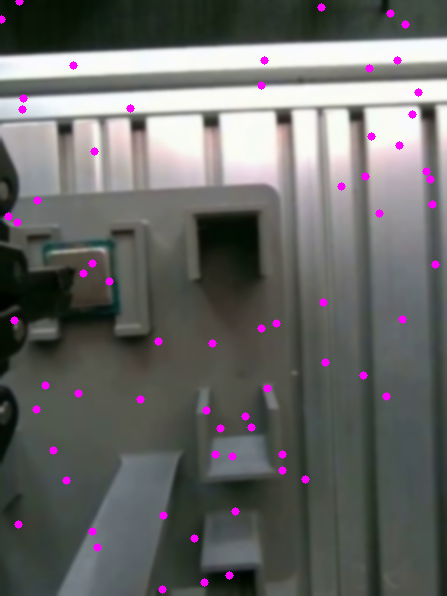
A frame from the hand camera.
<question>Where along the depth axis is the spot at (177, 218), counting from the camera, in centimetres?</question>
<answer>About 25.2 centimeters.</answer>
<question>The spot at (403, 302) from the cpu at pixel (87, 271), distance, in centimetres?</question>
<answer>About 17.0 centimeters.</answer>
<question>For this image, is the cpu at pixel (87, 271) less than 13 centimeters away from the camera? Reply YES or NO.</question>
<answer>NO.</answer>
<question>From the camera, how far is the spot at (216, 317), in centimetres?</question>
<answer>About 25.7 centimeters.</answer>
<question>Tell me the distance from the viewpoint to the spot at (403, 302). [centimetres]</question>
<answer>About 26.0 centimeters.</answer>
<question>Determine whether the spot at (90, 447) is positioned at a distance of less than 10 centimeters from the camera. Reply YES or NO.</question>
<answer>NO.</answer>
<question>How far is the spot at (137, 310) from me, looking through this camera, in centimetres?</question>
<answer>About 24.7 centimeters.</answer>
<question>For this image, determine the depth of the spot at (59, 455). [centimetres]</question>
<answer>About 26.6 centimeters.</answer>
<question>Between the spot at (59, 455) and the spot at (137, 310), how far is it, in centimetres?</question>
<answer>About 9.3 centimeters.</answer>
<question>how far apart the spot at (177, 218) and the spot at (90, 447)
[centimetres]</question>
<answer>About 13.3 centimeters.</answer>
